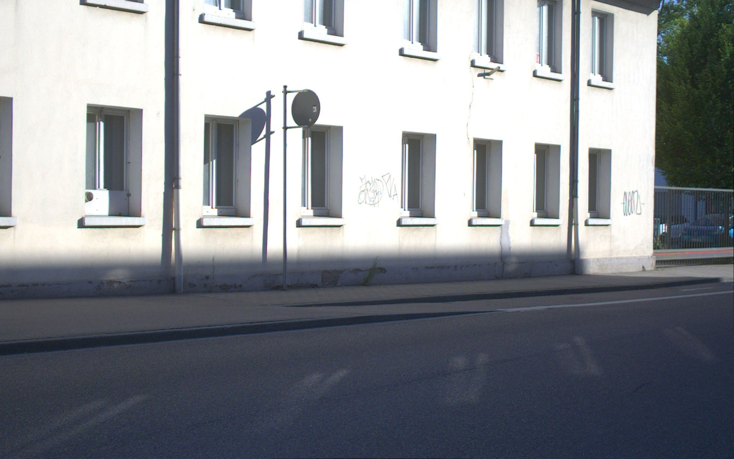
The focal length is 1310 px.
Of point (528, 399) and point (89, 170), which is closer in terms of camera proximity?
point (528, 399)

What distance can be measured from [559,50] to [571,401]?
17.6m

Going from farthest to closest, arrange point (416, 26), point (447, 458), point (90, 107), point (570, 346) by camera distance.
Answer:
point (416, 26)
point (90, 107)
point (570, 346)
point (447, 458)

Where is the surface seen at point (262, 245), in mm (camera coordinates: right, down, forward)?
(-1601, 326, 20458)

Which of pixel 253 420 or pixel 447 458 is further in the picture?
pixel 253 420

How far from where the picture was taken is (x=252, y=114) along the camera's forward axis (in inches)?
795

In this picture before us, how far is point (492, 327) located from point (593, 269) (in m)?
12.0

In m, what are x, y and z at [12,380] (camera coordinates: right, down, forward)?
(-2.93, 1.28, 10.88)

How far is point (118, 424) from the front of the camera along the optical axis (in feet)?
29.3

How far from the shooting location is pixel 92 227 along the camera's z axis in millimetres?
17889

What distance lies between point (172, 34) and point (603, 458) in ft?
39.9

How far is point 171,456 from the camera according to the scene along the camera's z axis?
7.95 m

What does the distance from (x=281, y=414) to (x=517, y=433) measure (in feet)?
5.72

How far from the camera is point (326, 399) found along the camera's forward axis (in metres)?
10.4

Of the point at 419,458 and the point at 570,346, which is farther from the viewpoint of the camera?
the point at 570,346

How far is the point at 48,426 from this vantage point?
28.7ft

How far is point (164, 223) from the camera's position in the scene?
18.9 m

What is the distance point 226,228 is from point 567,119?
998cm

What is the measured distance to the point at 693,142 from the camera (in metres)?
36.5

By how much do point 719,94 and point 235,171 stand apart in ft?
63.6

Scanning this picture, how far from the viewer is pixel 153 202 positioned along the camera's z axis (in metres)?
18.8

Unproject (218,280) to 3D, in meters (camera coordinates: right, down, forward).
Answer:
(-2.19, 0.83, 19.68)

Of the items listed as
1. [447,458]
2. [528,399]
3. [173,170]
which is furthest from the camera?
[173,170]
